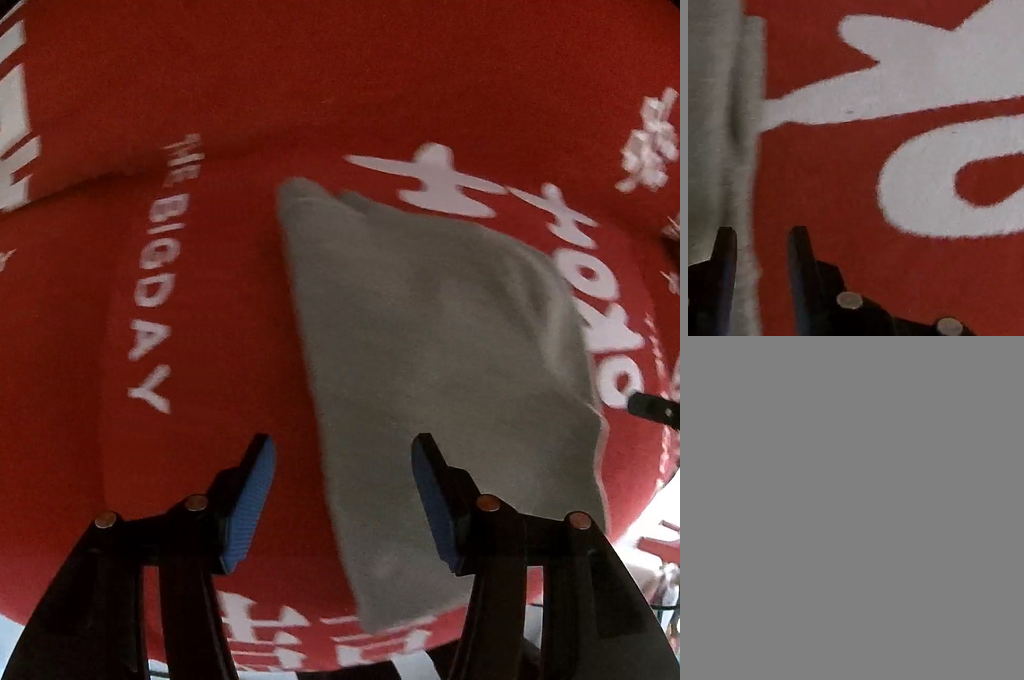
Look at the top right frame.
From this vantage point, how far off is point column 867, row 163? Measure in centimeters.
20.2
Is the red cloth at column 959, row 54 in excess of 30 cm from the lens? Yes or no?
no
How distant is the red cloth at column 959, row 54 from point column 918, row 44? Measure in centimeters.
2.8
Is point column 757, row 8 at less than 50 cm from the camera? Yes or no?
yes
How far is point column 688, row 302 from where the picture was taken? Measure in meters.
0.073
